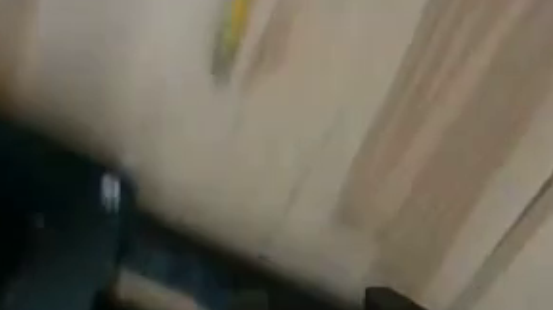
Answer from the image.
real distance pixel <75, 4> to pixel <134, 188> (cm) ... 7.7
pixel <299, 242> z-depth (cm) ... 28.2
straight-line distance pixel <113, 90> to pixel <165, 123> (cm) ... 2.5
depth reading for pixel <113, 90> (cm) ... 26.1
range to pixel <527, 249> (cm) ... 27.6
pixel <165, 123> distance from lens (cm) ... 26.5
